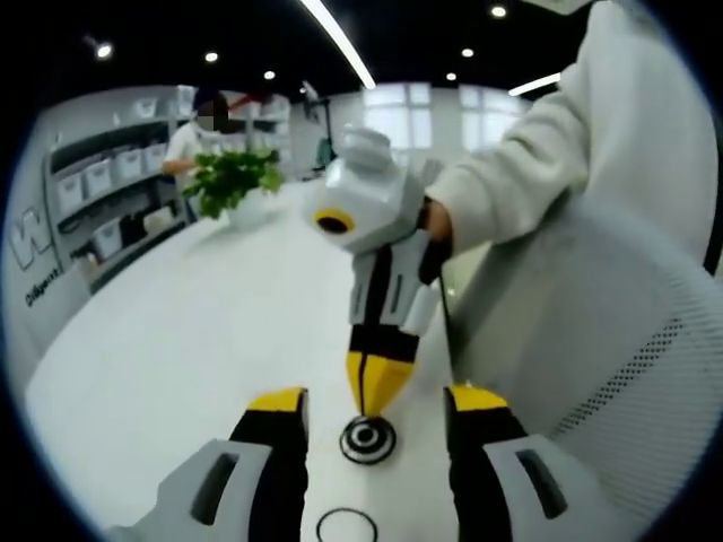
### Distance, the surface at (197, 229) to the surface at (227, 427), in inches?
42.9 in

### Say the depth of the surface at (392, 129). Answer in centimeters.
440.1 cm

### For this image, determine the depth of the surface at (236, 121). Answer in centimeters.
248.0 cm

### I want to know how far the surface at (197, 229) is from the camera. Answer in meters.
0.918 m

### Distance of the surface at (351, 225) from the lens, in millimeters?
157 mm

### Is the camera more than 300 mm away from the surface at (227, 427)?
no

